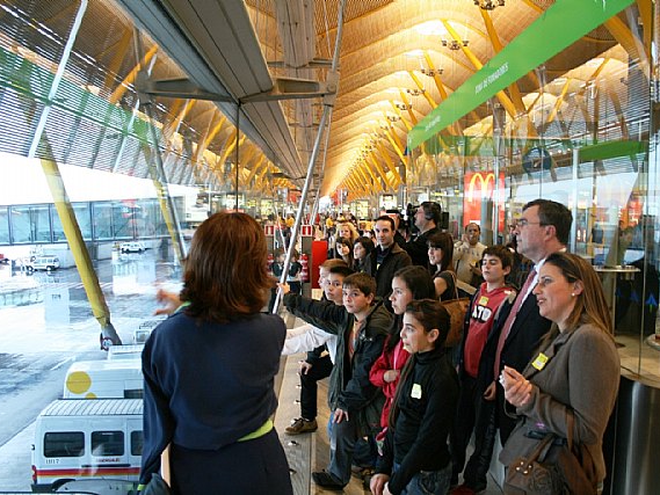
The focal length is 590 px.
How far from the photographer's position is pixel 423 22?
56.6 feet

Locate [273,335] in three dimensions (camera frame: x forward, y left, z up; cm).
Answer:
(168, 16, -25)

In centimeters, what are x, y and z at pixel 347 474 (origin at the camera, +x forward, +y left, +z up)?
(354, -11, -138)

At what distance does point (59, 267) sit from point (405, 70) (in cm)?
2215

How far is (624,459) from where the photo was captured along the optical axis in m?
2.88

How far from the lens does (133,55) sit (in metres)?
2.37

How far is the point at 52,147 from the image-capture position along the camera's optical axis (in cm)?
171

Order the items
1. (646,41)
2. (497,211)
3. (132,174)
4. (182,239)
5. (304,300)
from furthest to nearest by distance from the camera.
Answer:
(497,211)
(646,41)
(304,300)
(182,239)
(132,174)

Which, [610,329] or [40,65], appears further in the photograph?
[610,329]

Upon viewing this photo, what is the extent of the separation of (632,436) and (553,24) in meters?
4.43

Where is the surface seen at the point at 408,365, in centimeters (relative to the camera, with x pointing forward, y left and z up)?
(280, -38, -57)

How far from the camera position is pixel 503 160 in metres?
7.69

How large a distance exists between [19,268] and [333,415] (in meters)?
2.31

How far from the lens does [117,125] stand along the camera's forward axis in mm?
2236

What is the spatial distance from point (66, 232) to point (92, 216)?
0.18 metres

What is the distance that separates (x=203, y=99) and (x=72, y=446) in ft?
5.96

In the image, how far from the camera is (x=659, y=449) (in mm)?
2724

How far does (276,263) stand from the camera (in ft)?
35.5

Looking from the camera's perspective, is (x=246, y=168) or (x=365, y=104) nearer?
(x=246, y=168)

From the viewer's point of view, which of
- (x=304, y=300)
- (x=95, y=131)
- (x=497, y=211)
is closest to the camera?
(x=95, y=131)

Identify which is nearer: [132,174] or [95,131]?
[95,131]

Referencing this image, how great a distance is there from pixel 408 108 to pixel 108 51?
25.5m

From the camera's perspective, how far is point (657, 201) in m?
3.13
